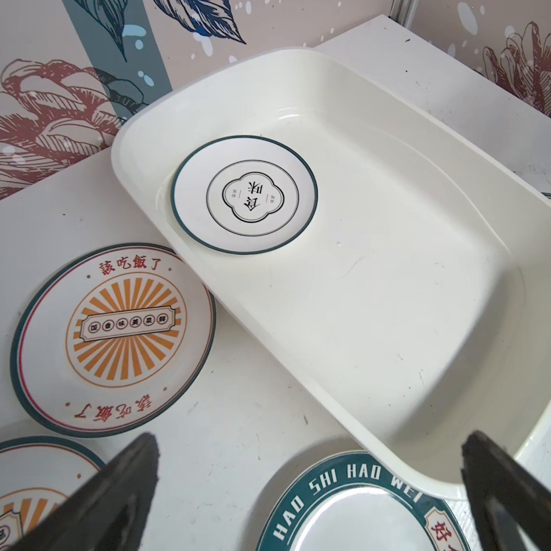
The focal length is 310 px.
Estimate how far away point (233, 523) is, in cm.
25.7
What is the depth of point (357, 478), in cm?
27.3
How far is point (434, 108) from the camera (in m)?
0.550
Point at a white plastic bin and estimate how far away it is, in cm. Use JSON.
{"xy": [396, 296], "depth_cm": 36.5}
